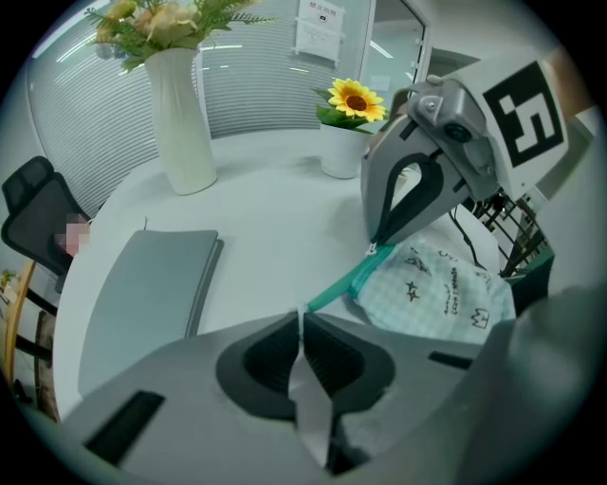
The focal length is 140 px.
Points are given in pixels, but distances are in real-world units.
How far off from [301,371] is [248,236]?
0.467 feet

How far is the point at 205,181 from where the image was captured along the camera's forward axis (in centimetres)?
22.1

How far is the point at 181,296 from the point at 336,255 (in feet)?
0.499

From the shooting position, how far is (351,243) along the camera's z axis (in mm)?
165

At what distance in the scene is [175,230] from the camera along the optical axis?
0.520 ft

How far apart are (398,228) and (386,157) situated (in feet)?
0.215

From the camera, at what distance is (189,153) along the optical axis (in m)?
0.173

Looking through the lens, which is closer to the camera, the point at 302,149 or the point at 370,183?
the point at 370,183

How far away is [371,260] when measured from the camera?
0.422 ft

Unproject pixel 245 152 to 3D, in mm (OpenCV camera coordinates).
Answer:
(-171, -276, 372)

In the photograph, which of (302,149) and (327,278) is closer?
(327,278)

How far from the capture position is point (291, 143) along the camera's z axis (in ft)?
1.485

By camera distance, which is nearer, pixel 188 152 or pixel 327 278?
pixel 327 278

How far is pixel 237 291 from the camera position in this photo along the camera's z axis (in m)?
0.119

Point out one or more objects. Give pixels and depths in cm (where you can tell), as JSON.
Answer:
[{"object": "teal zipper tape", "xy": [332, 288], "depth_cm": 11.5}, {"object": "pouch", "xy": [441, 295]}]

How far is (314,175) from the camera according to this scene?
279 mm

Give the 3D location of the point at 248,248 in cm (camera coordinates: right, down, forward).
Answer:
(-5.9, 0.6, 15.0)

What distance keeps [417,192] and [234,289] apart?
190 mm
